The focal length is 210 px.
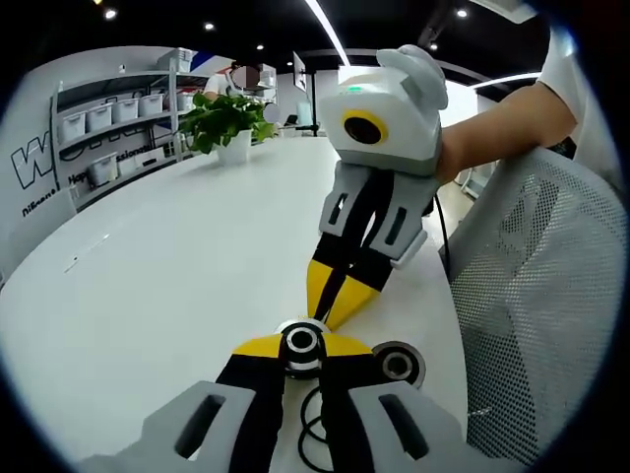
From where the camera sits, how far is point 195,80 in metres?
1.933

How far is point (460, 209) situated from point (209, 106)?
292.2cm

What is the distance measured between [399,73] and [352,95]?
35 millimetres

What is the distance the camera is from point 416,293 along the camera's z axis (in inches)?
7.05

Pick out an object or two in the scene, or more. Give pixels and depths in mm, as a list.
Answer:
- metal wheel (300, 343): 129 mm

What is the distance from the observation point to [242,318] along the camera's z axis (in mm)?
158

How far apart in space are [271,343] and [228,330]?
0.230 ft

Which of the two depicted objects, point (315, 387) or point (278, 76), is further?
point (278, 76)

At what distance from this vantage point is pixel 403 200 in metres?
0.128

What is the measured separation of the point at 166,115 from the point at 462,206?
154.29 inches

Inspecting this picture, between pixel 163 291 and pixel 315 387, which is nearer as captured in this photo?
pixel 315 387

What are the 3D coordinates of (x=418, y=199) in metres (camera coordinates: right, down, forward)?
(0.071, -0.027, 0.123)

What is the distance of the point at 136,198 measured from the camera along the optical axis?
0.472m

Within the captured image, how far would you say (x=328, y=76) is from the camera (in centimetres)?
438.9

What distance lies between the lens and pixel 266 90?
372.7 centimetres

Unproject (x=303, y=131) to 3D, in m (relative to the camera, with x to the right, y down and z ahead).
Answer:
(-0.079, -1.118, 1.936)

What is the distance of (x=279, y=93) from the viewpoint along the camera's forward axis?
186.74 inches

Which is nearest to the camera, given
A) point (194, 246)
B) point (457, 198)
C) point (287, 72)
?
point (194, 246)
